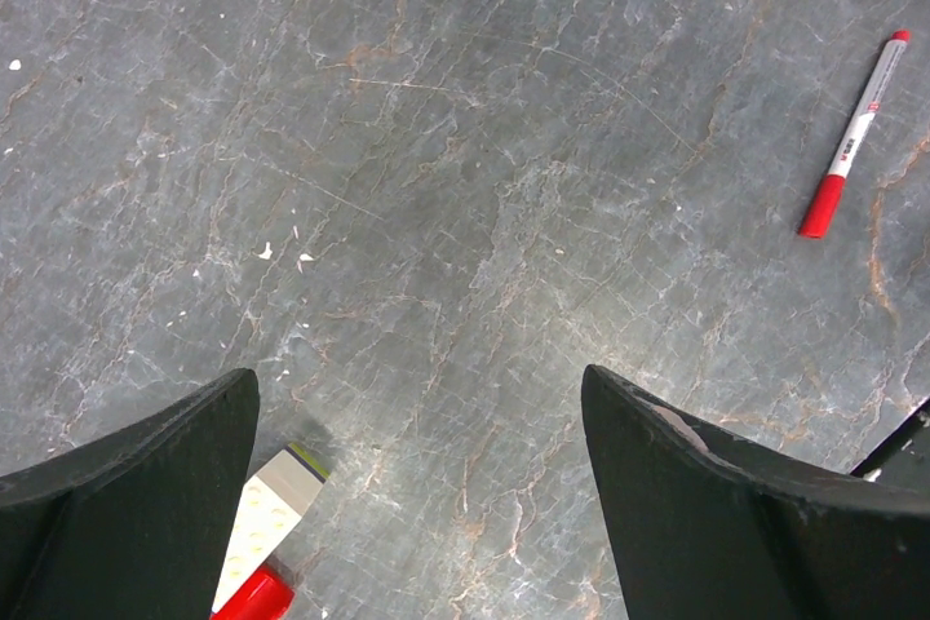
Query: Straight-line distance, gripper fingertips to the marker near (x=828, y=194), in inches?
Result: about 12.9in
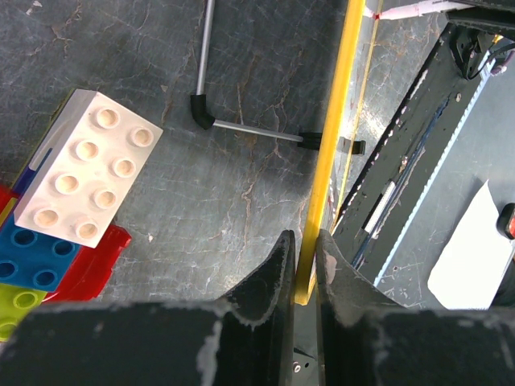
Query: Straight-line distance, gripper fingertips to the blue brick near (x=27, y=257), in inches?
Result: about 5.0in
